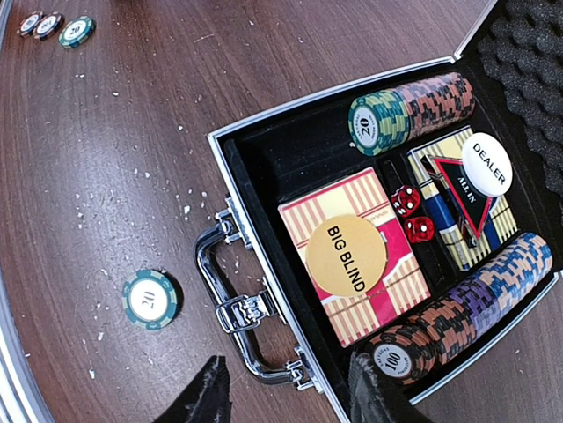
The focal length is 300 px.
On a slide of this picture viewed from its reverse side, which way from the white dealer button @ 487,166 is the green chip @ 149,299, right or left?
[A] left
[B] right
[B] right
When the gripper slides sideways to push the metal handle, which side of the gripper trails, right or left, from the camera's view?
[A] left
[B] right
[B] right
With the least rotation, the arm should get the red die @ 405,200 off the edge of the image. Should the camera yaw right or left?
[A] left
[B] right
[A] left
Judging by the camera image, is 'the gripper is not to the right of the metal handle' false or true?
[A] false
[B] true
[A] false
Suppose a grasp at the current spot misses the white dealer button @ 487,166. Seen from the camera, which side of the empty grasp is the white dealer button @ 487,166 on, right or left?
[A] right
[B] left
[A] right
If the robot pushed the green chip @ 149,299 sideways toward the red die @ 405,200, would it push to the right or left, as seen by the camera?
[A] right
[B] left
[A] right
